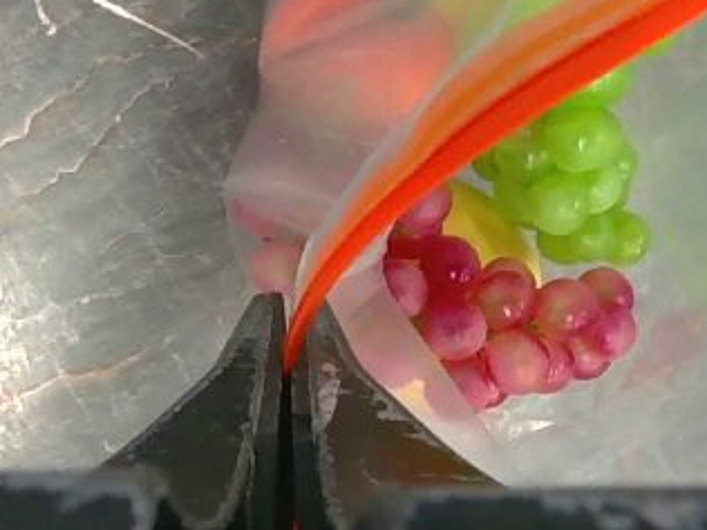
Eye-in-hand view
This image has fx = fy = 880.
The point at (256, 14) appears at a camera distance of 0.322 m.
The point at (193, 119) sits 0.323 m from the camera.
Along the camera's viewing axis, the point at (233, 430) is 0.090 m out.
